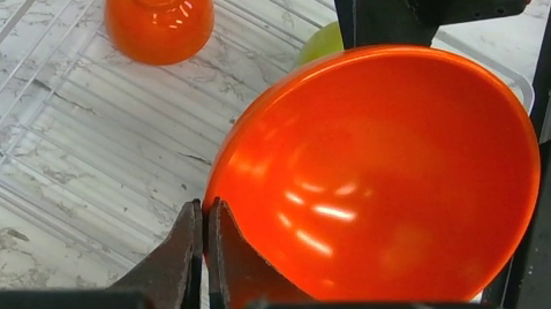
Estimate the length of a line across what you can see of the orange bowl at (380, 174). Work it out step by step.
Physical span ~ 10.7 cm
Edges: (211, 173), (538, 173)
Apparent span = 538 - 211 = 327 px
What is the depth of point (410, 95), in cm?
15.6
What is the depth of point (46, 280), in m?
0.402
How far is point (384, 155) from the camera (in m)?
0.175
